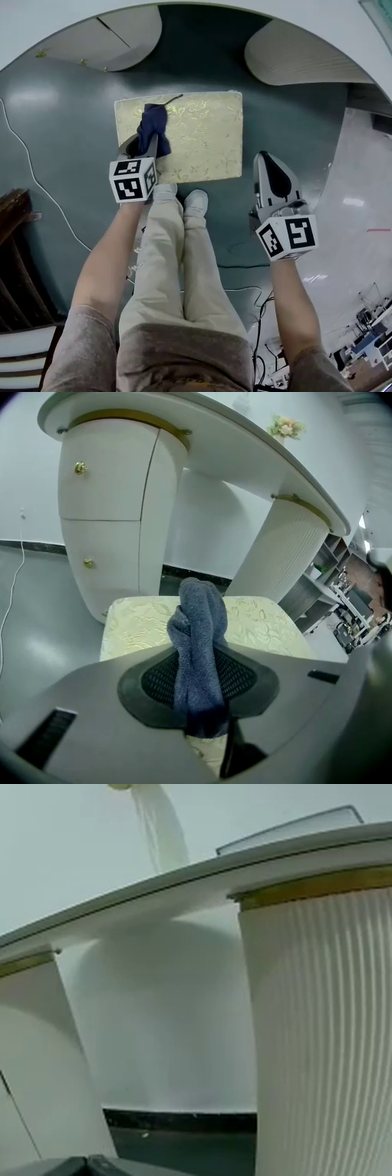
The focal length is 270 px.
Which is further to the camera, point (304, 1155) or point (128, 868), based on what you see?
point (128, 868)

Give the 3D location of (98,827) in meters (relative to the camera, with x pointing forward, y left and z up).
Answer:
(0.742, 0.255, 0.468)

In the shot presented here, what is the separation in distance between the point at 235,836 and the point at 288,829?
18.67 inches

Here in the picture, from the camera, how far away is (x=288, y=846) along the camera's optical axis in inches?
9.12

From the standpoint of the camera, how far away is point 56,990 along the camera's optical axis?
1.771 ft

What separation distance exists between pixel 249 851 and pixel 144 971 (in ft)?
2.05

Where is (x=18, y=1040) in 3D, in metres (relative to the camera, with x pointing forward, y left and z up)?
(0.421, 0.328, -0.109)

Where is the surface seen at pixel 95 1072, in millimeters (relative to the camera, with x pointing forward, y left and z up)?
(914, 362, -344)

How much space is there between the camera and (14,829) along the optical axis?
29.57 inches

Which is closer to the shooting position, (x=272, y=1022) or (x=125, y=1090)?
(x=272, y=1022)

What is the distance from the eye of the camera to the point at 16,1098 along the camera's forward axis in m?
0.41

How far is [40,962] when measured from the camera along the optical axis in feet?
1.62

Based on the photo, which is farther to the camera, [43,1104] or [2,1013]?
[43,1104]

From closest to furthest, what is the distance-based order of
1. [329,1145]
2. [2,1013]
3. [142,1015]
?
[329,1145], [2,1013], [142,1015]

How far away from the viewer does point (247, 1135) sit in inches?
34.76

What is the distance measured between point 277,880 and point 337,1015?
161 millimetres

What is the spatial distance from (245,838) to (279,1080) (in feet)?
1.09

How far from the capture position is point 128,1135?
0.90 metres

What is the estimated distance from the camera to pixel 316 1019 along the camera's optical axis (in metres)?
0.34

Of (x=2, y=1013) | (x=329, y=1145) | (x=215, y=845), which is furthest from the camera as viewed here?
(x=215, y=845)

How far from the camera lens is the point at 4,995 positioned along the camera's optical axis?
0.40m

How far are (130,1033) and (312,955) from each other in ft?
2.23

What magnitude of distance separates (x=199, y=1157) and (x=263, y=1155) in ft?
1.34
